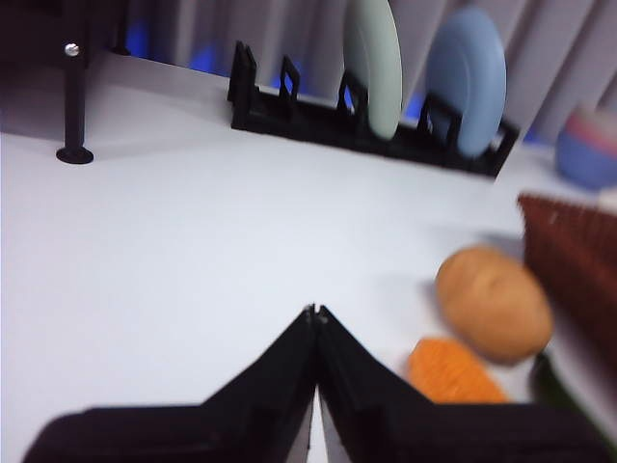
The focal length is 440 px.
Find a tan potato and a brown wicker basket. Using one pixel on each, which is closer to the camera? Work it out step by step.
Tan potato: at (492, 298), depth ≈ 29.2 cm
Brown wicker basket: at (579, 275), depth ≈ 36.3 cm
Compare the depths: 29.2 < 36.3
Closer: tan potato
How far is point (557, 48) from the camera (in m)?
0.803
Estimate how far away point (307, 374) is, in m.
0.105
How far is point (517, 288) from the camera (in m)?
0.294
